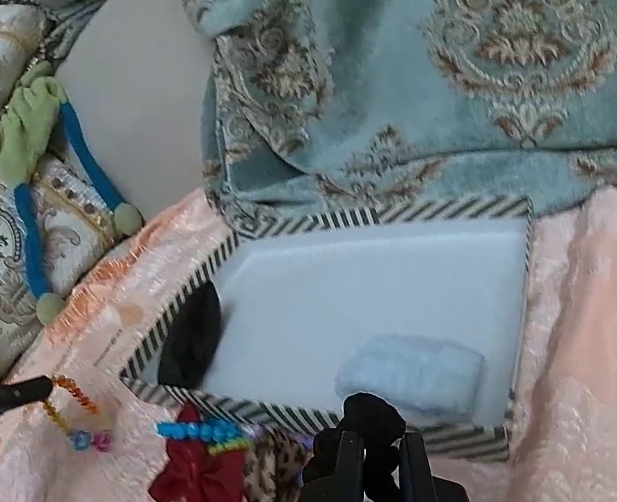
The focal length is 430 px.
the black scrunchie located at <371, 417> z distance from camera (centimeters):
11.9
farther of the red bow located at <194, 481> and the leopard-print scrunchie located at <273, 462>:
red bow
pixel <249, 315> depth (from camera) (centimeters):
40.7
